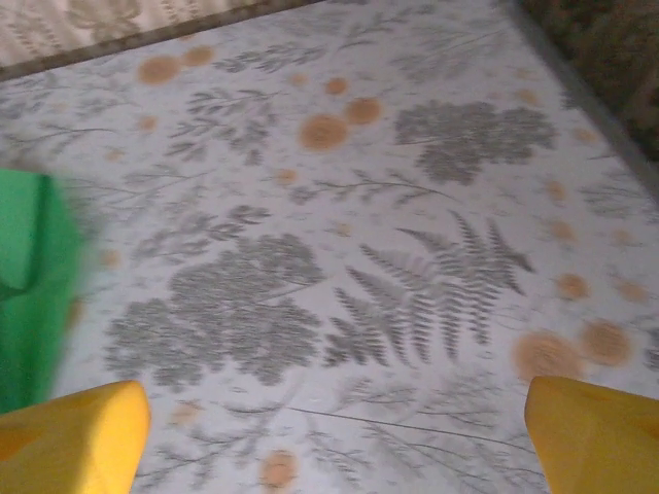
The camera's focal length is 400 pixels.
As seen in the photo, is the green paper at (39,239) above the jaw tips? yes
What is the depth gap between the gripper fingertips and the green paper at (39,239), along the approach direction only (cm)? 20.7
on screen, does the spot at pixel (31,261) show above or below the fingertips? above
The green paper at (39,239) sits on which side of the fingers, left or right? left
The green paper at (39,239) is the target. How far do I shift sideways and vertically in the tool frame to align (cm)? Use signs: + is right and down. -22.1, 5.0
